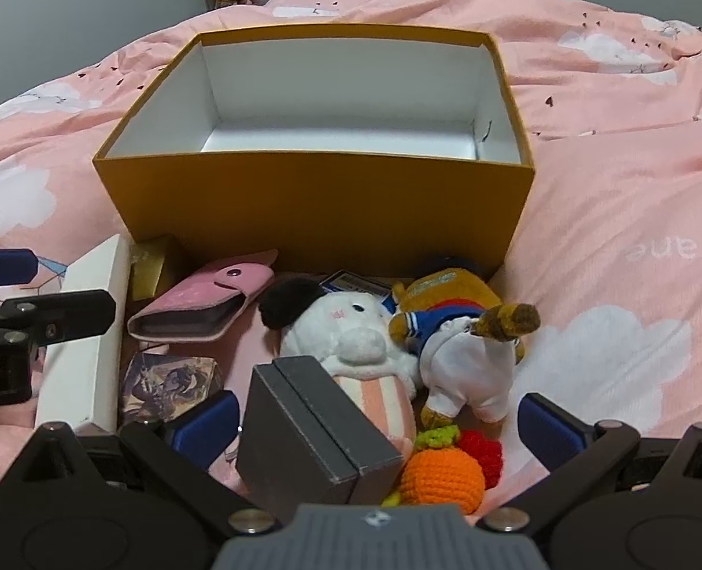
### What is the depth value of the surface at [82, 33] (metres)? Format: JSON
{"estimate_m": 1.185}

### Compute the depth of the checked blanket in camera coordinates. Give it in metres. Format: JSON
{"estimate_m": null}

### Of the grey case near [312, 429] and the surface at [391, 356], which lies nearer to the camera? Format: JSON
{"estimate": "grey case near [312, 429]"}

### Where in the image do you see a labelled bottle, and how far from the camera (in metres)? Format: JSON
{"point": null, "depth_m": null}

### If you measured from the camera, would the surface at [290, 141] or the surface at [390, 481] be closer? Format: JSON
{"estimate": "surface at [390, 481]"}

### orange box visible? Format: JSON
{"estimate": true}

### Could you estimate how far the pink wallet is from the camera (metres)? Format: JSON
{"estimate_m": 0.246}

